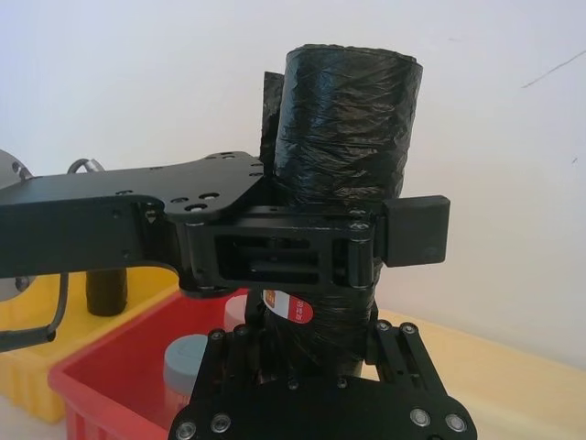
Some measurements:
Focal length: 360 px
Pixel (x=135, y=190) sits 4 inches from the camera.
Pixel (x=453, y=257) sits 16 inches from the camera.
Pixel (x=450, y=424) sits 4 inches from the camera.
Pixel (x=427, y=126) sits 15 inches from the camera.
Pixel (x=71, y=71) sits 23 inches from the camera.
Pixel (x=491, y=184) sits 14 inches from the camera.
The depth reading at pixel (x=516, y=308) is 15 inches.
